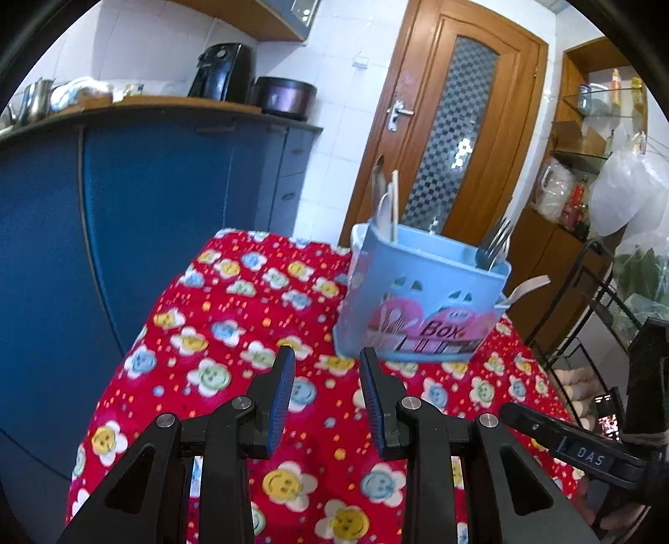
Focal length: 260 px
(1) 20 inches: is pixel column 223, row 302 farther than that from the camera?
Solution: No.
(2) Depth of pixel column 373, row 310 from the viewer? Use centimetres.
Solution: I'd estimate 23.6 centimetres.
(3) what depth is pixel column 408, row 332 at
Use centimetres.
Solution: Around 24.9 centimetres.
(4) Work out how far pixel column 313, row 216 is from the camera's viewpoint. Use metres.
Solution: 1.515 metres, roughly.
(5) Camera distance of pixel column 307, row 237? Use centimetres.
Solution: Around 159.1 centimetres.
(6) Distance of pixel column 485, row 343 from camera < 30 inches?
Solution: Yes.
